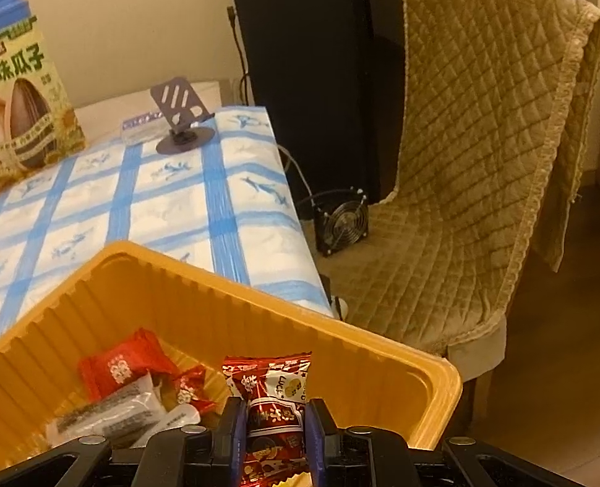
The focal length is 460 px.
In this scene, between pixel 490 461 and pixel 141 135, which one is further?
pixel 141 135

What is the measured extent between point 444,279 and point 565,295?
2.456 ft

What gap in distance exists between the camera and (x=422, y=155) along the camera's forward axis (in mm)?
898

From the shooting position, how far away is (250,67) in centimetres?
103.4

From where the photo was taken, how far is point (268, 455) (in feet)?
0.419

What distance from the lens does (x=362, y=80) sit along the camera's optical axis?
1071 mm

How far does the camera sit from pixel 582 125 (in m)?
0.537

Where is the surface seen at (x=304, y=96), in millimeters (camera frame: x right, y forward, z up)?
(14, 1082, 355)

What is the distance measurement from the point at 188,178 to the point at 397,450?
502 millimetres

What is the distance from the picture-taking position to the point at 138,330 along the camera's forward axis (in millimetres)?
318

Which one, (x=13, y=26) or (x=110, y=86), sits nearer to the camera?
(x=13, y=26)

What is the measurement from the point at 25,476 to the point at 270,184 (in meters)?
0.471

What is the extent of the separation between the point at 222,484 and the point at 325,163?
44.45 inches

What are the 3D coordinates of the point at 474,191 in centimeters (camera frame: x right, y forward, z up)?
(29.9, 75.5, 9.5)

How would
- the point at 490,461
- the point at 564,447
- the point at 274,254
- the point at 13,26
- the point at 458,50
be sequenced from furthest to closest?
the point at 564,447 > the point at 458,50 > the point at 13,26 > the point at 274,254 > the point at 490,461

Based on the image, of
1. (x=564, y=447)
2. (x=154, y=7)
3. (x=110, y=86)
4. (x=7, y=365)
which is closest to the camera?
(x=7, y=365)

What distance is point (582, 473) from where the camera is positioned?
84.8 cm

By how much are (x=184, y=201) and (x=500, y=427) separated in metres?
0.930

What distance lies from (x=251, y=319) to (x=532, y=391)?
1065 millimetres

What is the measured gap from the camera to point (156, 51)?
1238 millimetres

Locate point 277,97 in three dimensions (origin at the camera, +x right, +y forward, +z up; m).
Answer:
(-0.051, 1.081, 0.352)

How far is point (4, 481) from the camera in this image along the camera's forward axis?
0.062 metres

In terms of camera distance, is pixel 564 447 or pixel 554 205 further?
pixel 564 447
